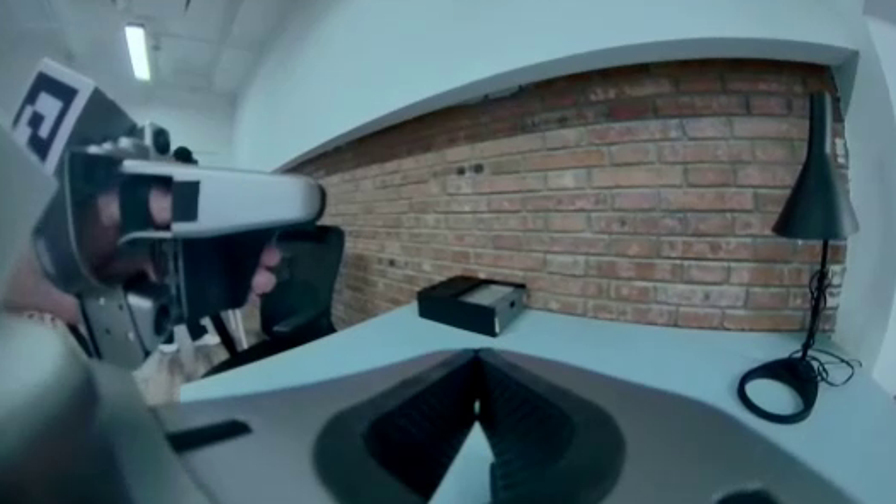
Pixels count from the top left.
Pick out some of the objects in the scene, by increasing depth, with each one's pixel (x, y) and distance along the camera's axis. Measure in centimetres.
black box: [484, 307]; 56.6 cm
black office chair: [317, 285]; 94.7 cm

